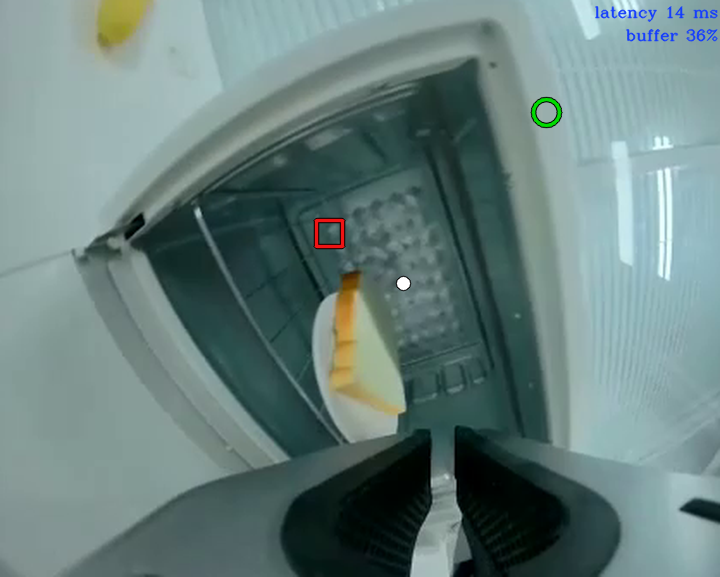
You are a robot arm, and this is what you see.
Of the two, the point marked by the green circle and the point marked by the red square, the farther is the point marked by the red square.
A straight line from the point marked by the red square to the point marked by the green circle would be 30 cm long.
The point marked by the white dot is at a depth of 37 cm.
